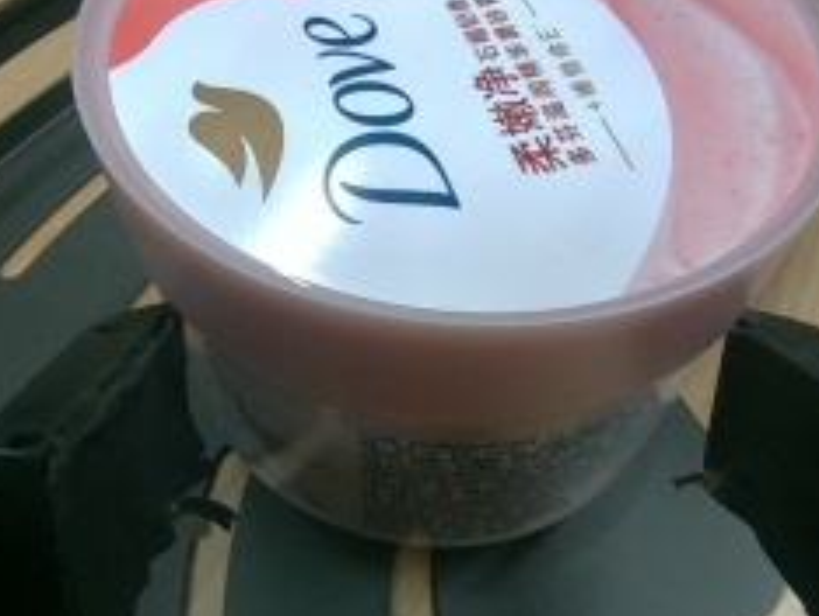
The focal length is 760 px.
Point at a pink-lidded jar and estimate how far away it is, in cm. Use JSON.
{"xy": [470, 127], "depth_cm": 7.6}
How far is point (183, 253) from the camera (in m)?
0.071
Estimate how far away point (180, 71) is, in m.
0.080
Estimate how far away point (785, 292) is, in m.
0.176
